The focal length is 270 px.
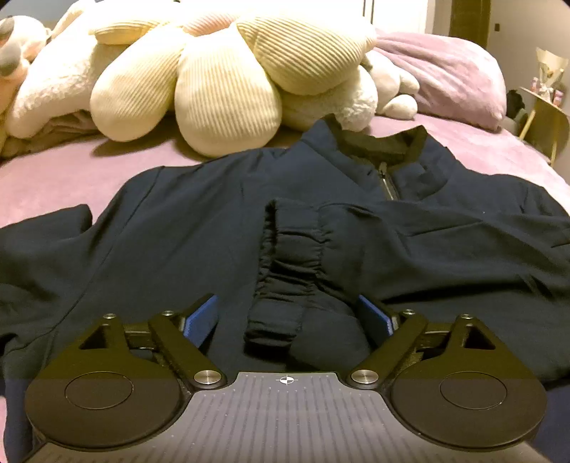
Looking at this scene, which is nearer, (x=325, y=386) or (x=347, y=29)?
(x=325, y=386)

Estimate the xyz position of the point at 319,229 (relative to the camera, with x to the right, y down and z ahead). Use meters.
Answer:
(0.018, -0.004, 0.144)

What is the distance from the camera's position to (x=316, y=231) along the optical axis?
0.14m

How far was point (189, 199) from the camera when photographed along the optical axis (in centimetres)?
17.2

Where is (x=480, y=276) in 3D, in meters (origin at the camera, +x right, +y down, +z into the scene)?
(0.118, 0.023, 0.129)

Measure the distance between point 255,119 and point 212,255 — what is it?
22.8 cm

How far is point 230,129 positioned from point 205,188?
16.9cm

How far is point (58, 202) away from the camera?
25.6 cm

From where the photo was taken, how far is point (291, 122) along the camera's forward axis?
1.148 feet

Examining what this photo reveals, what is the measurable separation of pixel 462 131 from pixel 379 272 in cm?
52.4

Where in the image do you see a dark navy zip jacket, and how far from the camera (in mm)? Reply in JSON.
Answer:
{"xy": [178, 232], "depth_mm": 160}

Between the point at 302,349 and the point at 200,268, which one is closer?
the point at 302,349

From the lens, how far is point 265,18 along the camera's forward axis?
27.1 centimetres

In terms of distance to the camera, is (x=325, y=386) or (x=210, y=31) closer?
(x=325, y=386)

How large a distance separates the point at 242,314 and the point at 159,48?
39.6cm

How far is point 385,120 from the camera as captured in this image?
0.45 meters

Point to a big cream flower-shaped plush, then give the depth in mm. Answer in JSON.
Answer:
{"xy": [221, 89], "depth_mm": 294}

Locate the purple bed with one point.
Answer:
(53, 178)

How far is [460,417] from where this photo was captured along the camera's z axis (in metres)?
0.04

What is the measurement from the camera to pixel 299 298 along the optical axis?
131 mm
